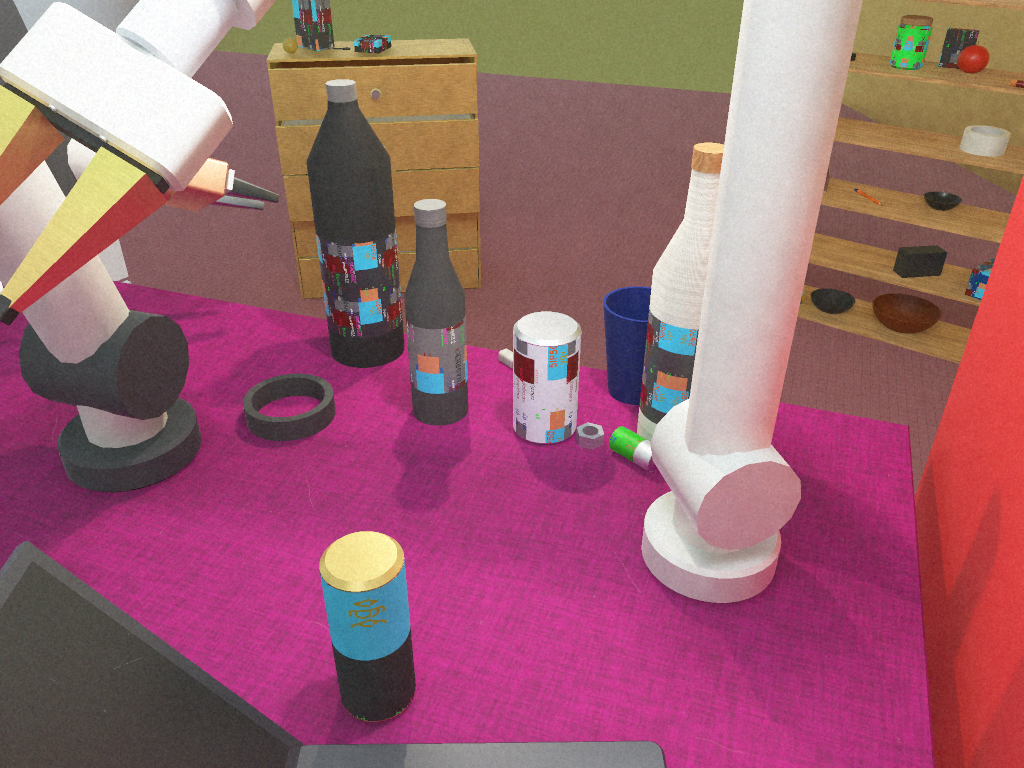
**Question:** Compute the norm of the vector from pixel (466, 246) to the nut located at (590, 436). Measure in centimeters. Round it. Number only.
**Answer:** 179

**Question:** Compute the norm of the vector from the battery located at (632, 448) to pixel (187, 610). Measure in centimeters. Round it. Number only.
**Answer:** 42

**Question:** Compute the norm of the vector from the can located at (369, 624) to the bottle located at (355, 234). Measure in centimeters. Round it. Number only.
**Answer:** 48

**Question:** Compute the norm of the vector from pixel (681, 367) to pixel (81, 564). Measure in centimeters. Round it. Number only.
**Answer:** 55

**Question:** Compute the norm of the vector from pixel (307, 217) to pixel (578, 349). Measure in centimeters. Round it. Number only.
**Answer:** 172

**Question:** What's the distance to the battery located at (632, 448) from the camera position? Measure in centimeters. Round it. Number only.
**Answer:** 81

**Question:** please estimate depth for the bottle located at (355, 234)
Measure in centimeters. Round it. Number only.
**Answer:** 89

